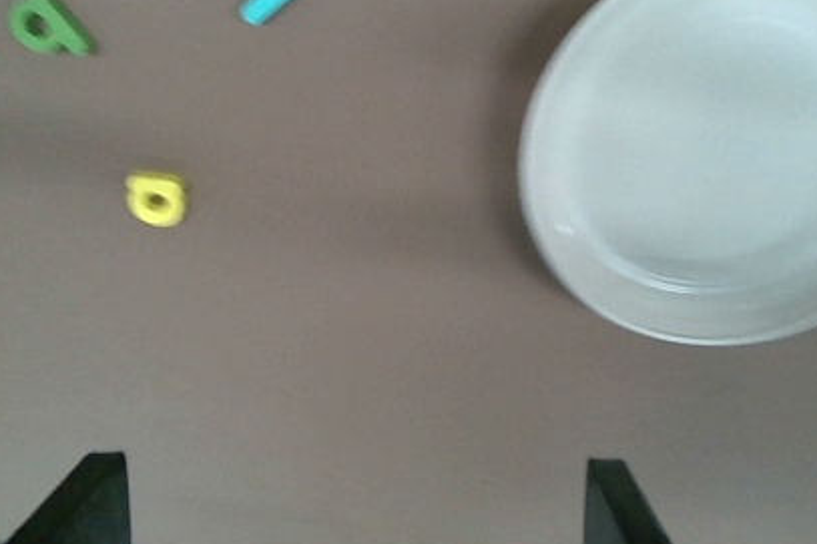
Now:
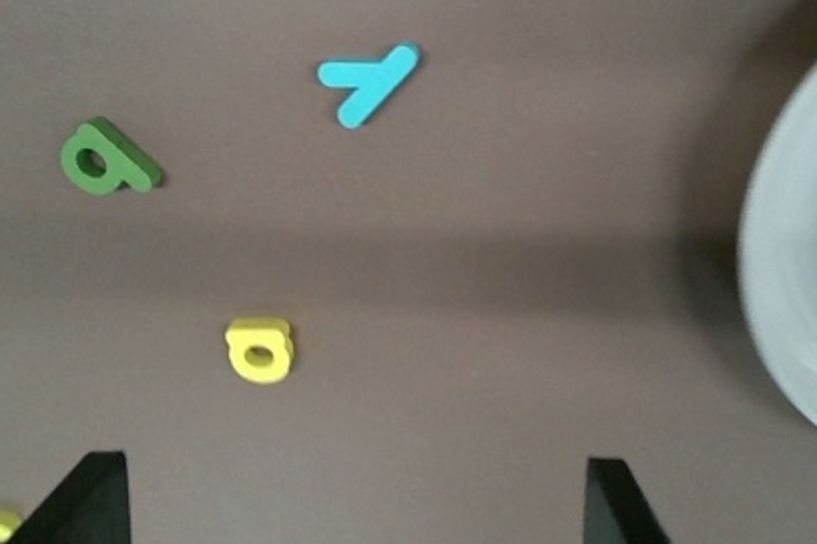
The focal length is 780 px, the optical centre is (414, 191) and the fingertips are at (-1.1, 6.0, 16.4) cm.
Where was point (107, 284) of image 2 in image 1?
[35, 130]
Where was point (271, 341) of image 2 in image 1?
[167, 192]
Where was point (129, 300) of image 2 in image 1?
[52, 146]
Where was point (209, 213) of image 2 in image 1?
[129, 81]
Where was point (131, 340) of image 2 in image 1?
[48, 180]
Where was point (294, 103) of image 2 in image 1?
out of view
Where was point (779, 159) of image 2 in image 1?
[554, 90]
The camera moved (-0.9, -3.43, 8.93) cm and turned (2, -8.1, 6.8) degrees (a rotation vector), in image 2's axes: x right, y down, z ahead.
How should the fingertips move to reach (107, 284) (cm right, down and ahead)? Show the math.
Match in image 1: (35, 130)
Lens distortion: small
With the camera's turn undone = (35, 130) rotated by (-2, 8.1, -6.8) degrees = (161, 196)
Shift in y = 196 - 284 = -88 px
Pixels from centre = 196 - 191 = 5 px
Depth = (focal length · move down - pixels from centre · move ahead) / shift = (780 · (-3.43) - 5 · 8.93) / (-88) = (-2675.4 - 44.65) / (-88) = -2720.05 / (-88) = 30.9 cm
Right of the camera = (x - centre x) · depth / focal length = (107 - 414) · 30.9 / 780 = -12.2 cm
Down from the camera = (y - centre y) · depth / focal length = (284 - 191) · 30.9 / 780 = 3.7 cm
From the fingertips = (right, down, depth) - fingertips = (-12.2, 3.7, 30.9) - (-1.1, 6.0, 16.4) = (-11.1, -2.3, 14.5) cm
Is that point where the fingertips would close? no
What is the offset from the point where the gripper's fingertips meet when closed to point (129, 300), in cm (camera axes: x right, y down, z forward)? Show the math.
Match in image 1: (52, 146)
Lens distortion: small
With the camera's turn undone = (52, 146) rotated by (-2, 8.1, -6.8) degrees = (177, 209)
Shift in y = 209 - 300 = -91 px
Pixels from centre = 209 - 191 = 18 px
Depth = (focal length · move down - pixels from centre · move ahead) / shift = (780 · (-3.43) - 18 · 8.93) / (-91) = (-2675.4 - 160.74) / (-91) = -2836.14 / (-91) = 31.2 cm
Right of the camera = (x - centre x) · depth / focal length = (129 - 414) · 31.2 / 780 = -11.4 cm
Down from the camera = (y - centre y) · depth / focal length = (300 - 191) · 31.2 / 780 = 4.4 cm
From the fingertips = (right, down, depth) - fingertips = (-11.4, 4.4, 31.2) - (-1.1, 6.0, 16.4) = (-10.3, -1.6, 14.8) cm
Is that point where the fingertips would close? no
